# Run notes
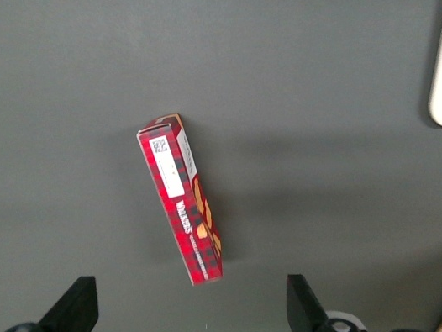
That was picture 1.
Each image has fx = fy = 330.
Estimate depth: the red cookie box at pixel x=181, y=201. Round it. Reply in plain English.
Roughly 40 centimeters from the viewpoint.
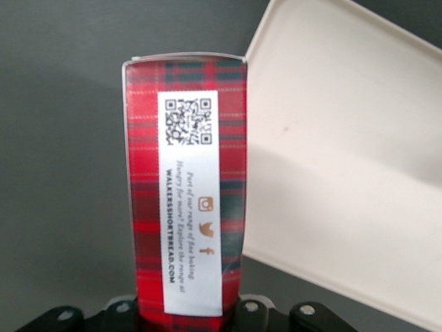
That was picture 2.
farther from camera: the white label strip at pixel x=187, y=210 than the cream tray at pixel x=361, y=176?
no
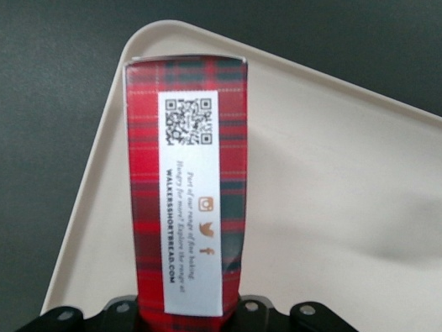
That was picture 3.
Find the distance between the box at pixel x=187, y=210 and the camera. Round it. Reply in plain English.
Approximately 11 centimeters.
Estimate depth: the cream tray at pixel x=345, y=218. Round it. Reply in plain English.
The depth is 25 centimeters.
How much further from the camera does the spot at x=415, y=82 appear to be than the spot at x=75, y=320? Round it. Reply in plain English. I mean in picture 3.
That's about 15 centimeters.
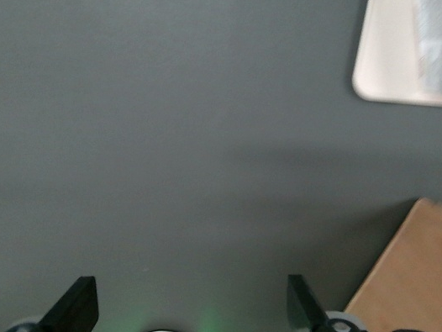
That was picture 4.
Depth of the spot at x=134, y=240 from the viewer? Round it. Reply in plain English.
Around 60 centimeters.
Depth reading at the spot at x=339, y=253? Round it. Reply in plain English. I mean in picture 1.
53 centimeters, roughly.
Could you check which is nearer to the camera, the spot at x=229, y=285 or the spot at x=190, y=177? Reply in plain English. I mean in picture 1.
The spot at x=190, y=177 sits closer.
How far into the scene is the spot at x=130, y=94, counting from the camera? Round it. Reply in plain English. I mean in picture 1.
The camera is 45 centimeters from the spot at x=130, y=94.
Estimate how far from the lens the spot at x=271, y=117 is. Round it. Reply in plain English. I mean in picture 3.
The depth is 24 centimeters.
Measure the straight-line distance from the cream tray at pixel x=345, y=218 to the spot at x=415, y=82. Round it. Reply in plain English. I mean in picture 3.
approx 12 centimeters
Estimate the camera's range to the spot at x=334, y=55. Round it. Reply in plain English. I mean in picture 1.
The depth is 44 centimeters.
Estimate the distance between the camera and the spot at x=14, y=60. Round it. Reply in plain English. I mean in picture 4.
Estimated at 50 centimeters.
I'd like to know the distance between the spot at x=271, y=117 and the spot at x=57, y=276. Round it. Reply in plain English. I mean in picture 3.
Roughly 19 centimeters in a straight line.
